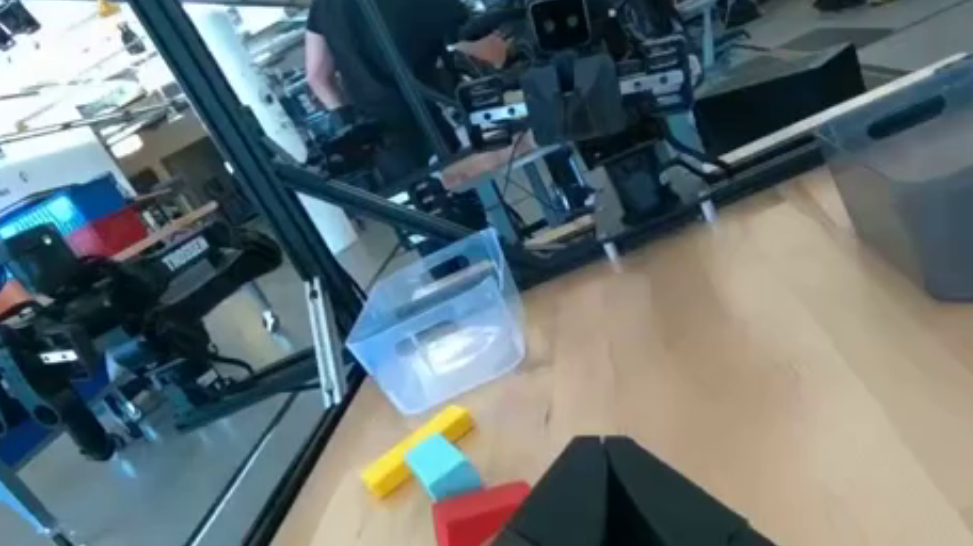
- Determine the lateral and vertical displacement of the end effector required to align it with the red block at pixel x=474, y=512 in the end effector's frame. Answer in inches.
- Left: 2.0in, down: 6.9in.
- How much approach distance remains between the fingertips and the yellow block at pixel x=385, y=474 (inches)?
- 13.2in.
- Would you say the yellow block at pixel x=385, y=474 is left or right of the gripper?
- Left.
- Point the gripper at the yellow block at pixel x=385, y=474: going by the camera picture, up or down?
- Down.
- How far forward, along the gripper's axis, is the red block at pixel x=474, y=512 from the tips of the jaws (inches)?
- 9.5in.
